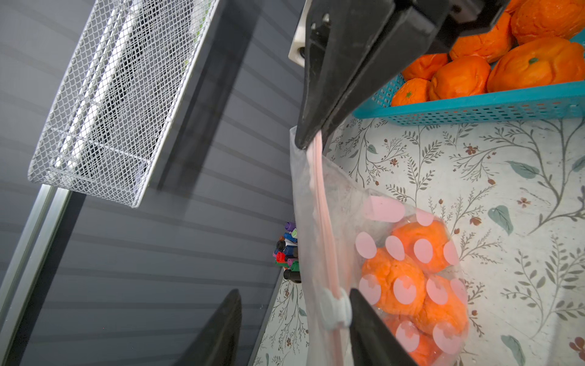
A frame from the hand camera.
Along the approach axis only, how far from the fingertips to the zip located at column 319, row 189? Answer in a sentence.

For the fingertips to be even with the zip located at column 319, row 189, the arm must advance 3.3 cm.

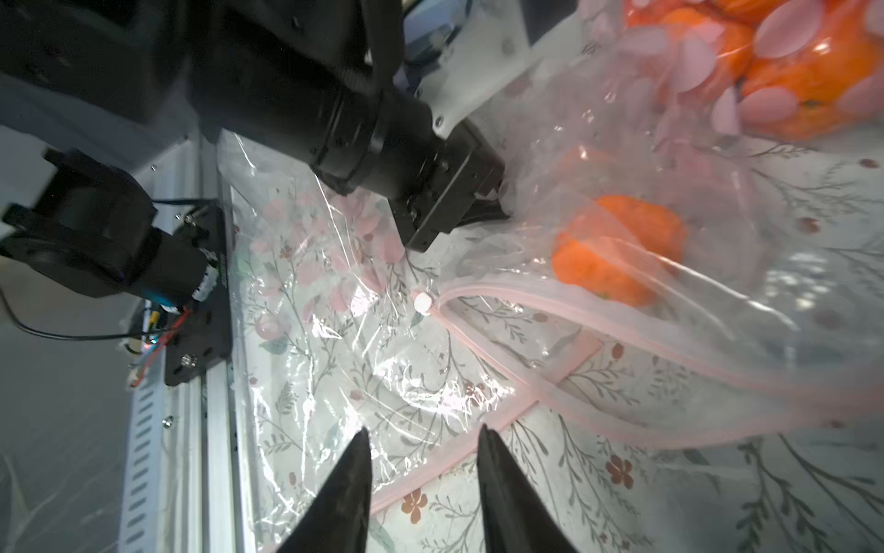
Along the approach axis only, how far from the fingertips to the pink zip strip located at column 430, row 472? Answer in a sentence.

For the fingertips to be even with the pink zip strip located at column 430, row 472, the arm must advance 6.3 cm.

